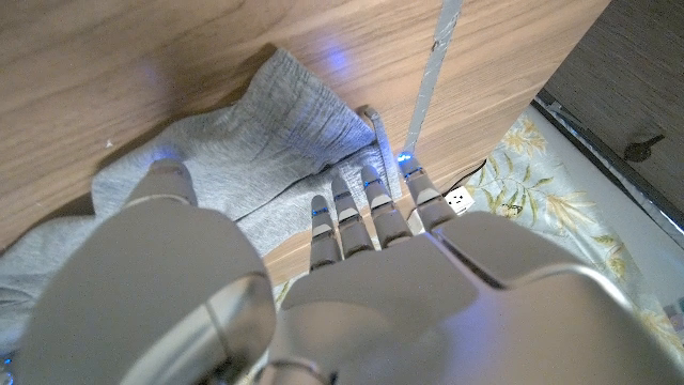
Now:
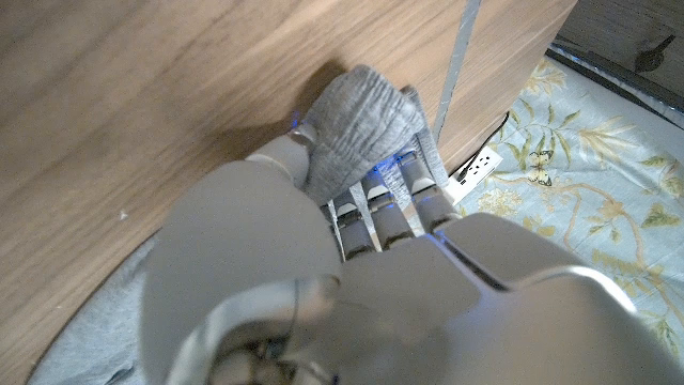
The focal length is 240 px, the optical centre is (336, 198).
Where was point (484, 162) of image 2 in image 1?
[457, 200]
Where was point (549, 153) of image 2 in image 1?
[519, 208]
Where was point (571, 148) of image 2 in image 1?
[538, 208]
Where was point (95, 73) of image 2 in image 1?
[111, 35]
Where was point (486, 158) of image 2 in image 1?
[459, 197]
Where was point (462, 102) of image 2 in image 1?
[432, 137]
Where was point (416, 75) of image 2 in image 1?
[381, 102]
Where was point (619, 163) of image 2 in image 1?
[576, 233]
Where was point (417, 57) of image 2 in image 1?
[383, 87]
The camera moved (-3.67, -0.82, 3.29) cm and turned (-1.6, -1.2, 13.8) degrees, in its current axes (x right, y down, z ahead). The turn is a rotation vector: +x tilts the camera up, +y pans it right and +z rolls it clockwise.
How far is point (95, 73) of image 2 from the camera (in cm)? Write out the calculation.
Match in image 1: (111, 35)
Lens distortion: small, but non-square pixels can throw off triangulation
Estimated depth ≈ 7.7 cm
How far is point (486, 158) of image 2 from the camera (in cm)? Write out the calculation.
Match in image 1: (459, 197)
Lens distortion: small
Corrected for the turn = (459, 197) rotated by (1.6, 1.2, -13.8) degrees = (461, 160)
Parallax in x = 461 − 486 = -25 px
Pixels from centre = 461 − 336 = 125 px
Depth = (focal length × move right − pixels from centre × move ahead) / parallax = (240 × (-3.67) − 125 × 3.29) / (-25) = (-880.8 − 411.25) / (-25) = -1292.05 / (-25) = 51.7 cm
